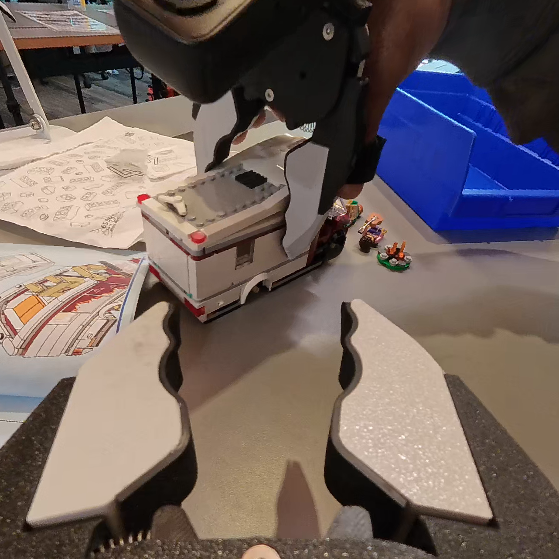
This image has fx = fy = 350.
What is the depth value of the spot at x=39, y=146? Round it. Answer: 42 cm.
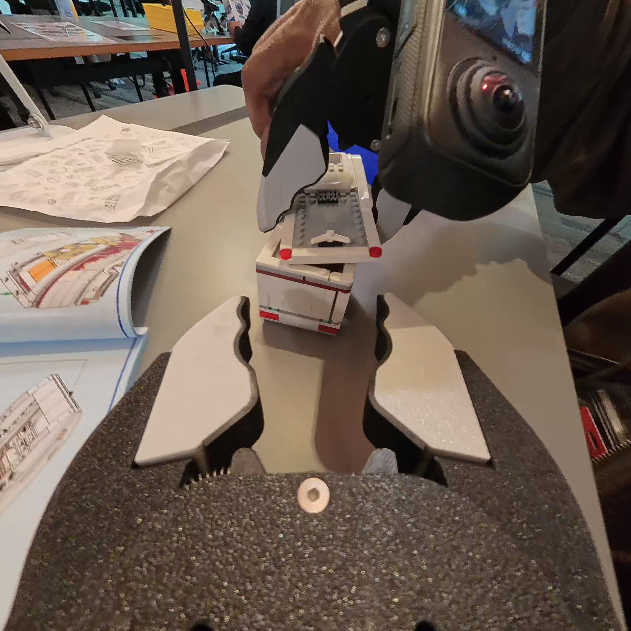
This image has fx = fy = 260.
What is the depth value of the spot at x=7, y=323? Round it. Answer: 16 cm.
